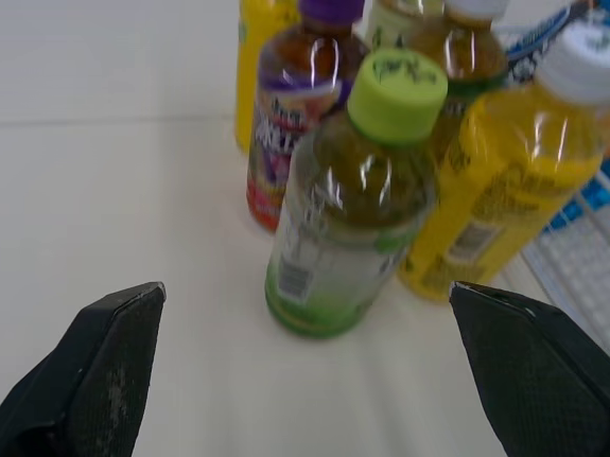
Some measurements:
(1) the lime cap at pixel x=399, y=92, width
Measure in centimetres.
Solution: 3.0 cm
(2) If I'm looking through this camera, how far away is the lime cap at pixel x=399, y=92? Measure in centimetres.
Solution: 13.3 cm
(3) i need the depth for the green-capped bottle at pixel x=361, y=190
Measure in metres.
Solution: 0.154 m
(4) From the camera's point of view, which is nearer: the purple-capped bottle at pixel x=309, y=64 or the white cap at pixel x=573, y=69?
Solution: the white cap
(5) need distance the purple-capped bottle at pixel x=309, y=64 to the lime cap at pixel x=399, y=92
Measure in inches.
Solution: 2.8 in
